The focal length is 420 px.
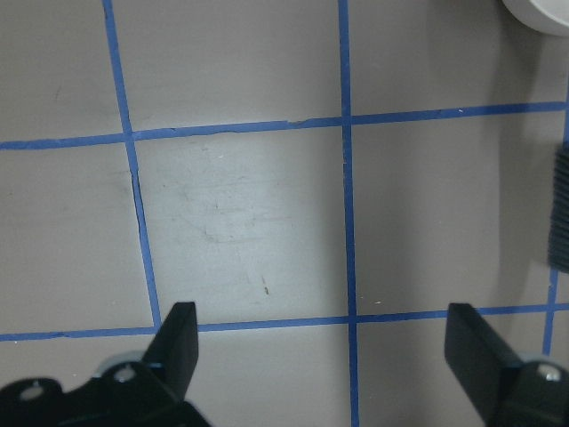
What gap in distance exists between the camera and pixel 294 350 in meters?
0.517

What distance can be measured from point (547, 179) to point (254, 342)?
38.9 centimetres

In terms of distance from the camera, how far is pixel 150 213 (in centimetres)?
47.7

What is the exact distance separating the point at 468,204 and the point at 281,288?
0.777ft

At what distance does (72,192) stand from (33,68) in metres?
0.136

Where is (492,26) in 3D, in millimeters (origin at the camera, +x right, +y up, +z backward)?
(207, 192, -426)

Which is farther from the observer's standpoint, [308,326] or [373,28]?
[308,326]

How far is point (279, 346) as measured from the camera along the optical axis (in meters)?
0.515

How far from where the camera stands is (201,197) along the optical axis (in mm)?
472

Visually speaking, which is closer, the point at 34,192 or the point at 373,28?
the point at 373,28

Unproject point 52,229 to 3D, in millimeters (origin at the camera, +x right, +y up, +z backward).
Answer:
(-277, -19, -482)

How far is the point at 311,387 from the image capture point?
0.529m

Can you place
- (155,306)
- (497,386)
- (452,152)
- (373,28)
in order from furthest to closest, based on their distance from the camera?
(155,306)
(452,152)
(373,28)
(497,386)

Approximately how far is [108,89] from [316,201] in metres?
0.256

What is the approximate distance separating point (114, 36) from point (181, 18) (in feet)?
0.242

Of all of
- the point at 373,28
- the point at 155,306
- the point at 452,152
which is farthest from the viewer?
the point at 155,306

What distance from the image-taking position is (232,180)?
467mm

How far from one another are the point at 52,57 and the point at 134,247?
222 millimetres

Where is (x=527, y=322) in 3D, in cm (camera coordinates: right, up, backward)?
(28.7, -13.4, -50.4)

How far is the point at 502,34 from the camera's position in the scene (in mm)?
427

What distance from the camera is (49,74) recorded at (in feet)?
1.448

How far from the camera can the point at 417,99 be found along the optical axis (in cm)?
44.4

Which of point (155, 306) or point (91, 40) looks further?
point (155, 306)
